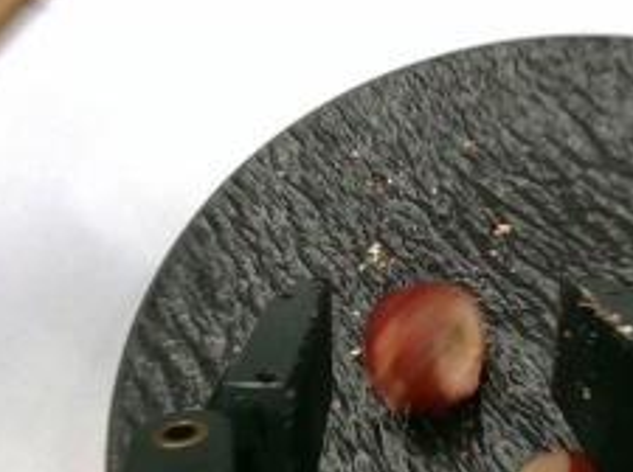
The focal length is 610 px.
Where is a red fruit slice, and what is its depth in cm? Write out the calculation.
Pixel: (426, 346)
Endpoints: (423, 282), (423, 411)
Size in pixels = 411 − 282 = 129 px
Real size ≈ 3.0 cm
Distance from the camera = focal length × real size / size in pixels = 610 × 3.0 / 129 = 14.2 cm
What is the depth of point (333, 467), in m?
0.147
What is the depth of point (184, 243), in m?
0.188
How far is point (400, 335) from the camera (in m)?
0.140
